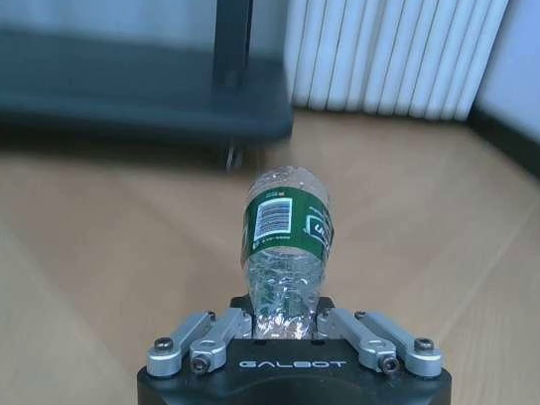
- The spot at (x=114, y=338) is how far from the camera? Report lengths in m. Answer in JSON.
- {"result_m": 0.269}
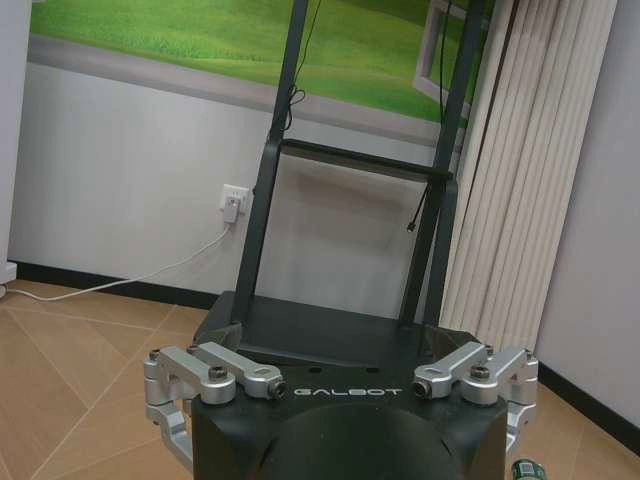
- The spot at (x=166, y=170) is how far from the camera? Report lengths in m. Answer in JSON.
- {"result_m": 1.274}
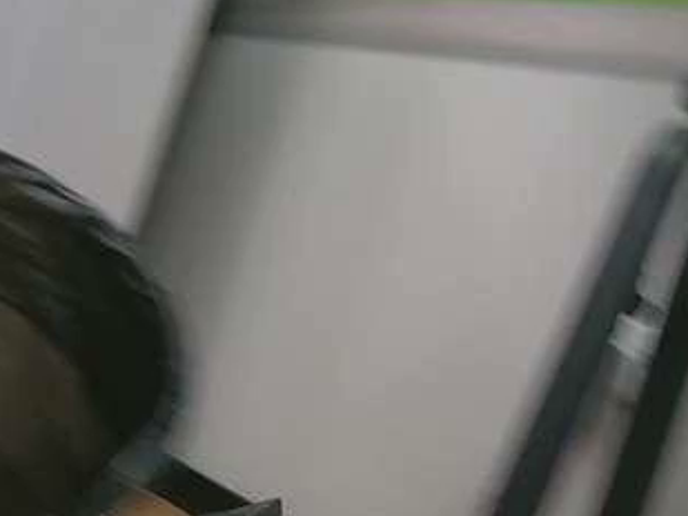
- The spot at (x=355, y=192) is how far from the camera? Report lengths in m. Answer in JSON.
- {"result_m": 1.172}
